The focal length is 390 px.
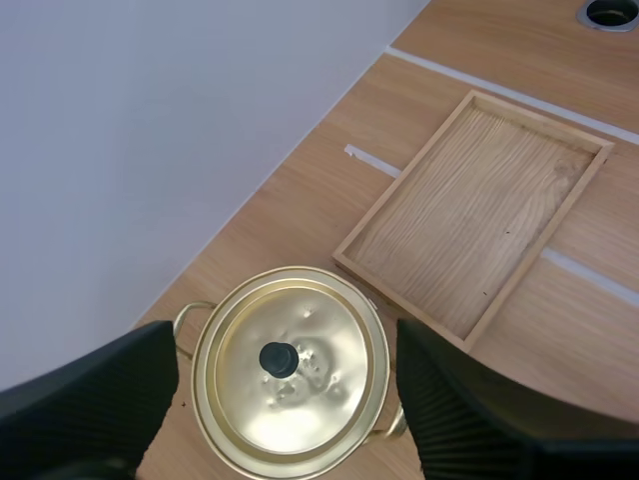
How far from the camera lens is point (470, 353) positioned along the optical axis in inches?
14.10

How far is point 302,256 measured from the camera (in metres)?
0.441

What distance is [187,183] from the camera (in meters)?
0.402

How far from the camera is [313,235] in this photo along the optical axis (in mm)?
449

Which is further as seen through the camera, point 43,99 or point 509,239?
point 509,239

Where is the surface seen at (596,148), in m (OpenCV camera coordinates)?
(0.277, -0.093, 0.394)

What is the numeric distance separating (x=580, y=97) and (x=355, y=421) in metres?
0.433

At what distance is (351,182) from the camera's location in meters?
0.467

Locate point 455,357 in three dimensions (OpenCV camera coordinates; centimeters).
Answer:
(2.9, 2.6, 8.6)

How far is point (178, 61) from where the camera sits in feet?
1.064

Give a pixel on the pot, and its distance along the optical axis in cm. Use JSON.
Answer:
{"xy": [204, 385], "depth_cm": 32.9}

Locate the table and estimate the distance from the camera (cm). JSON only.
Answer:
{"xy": [589, 300], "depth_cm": 35.3}

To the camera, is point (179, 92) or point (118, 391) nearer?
point (118, 391)

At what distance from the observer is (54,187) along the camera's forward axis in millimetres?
301

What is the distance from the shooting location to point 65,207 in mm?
316

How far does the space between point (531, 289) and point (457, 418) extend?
0.342 metres

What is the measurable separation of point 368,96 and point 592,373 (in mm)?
398

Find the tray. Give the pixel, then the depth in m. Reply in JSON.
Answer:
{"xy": [479, 214], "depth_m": 0.404}

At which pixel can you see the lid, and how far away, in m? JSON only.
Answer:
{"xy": [319, 385], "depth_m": 0.306}

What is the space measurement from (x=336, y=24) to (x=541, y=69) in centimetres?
25.7

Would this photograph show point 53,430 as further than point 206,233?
No
